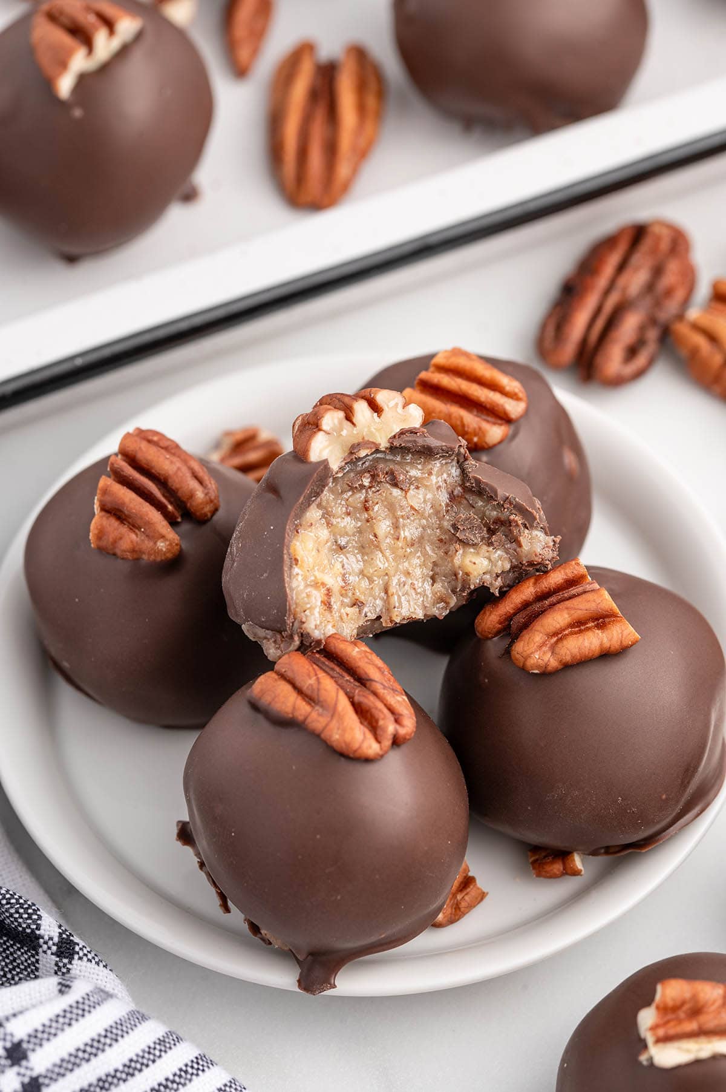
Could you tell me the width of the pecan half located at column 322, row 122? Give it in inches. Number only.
0.7

